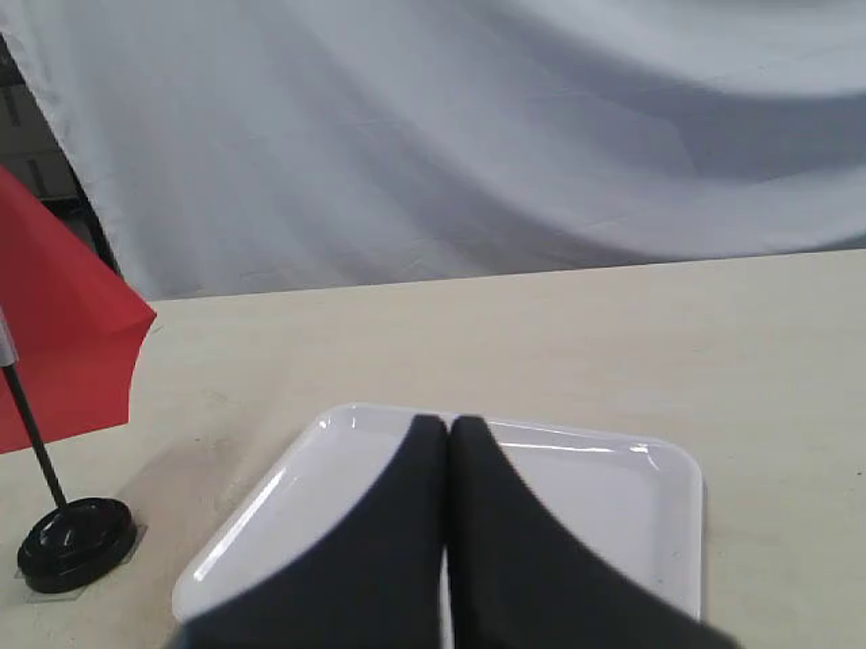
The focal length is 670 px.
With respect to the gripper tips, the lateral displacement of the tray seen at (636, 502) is 0.12m right.
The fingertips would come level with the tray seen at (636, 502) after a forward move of 0.22m.
